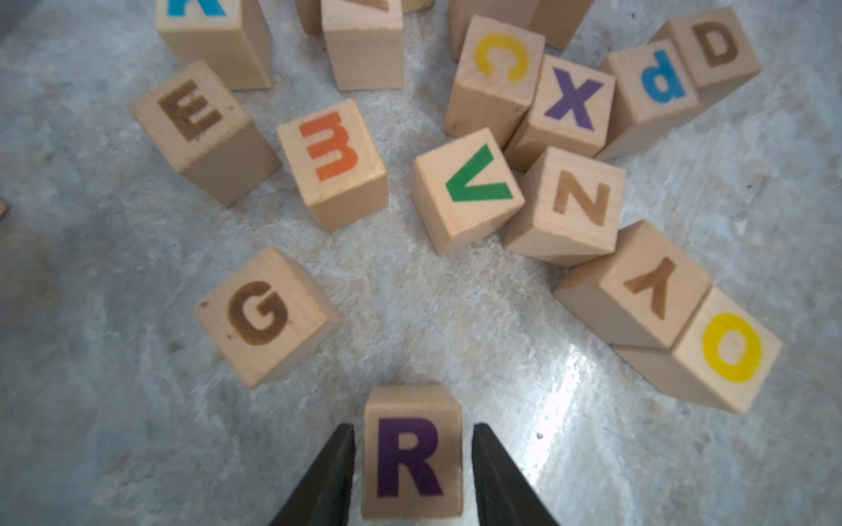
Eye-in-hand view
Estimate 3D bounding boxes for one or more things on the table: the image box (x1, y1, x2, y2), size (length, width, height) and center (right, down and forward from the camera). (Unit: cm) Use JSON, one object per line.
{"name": "wooden letter block", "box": [614, 287, 782, 414], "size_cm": [3.2, 3.2, 2.9], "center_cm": [9.8, 3.0, 11.3]}
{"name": "wooden letter block", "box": [555, 220, 711, 349], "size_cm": [3.3, 3.3, 3.0], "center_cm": [7.5, 0.9, 11.5]}
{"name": "wooden letter block", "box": [277, 100, 389, 232], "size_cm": [3.2, 2.9, 3.0], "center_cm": [-3.1, -3.1, 11.4]}
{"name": "wooden letter block", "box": [129, 60, 280, 206], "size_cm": [3.3, 2.9, 3.0], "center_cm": [-7.8, -4.3, 11.3]}
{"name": "wooden letter block", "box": [412, 128, 524, 256], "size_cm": [3.2, 3.2, 3.0], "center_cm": [1.5, -2.1, 11.6]}

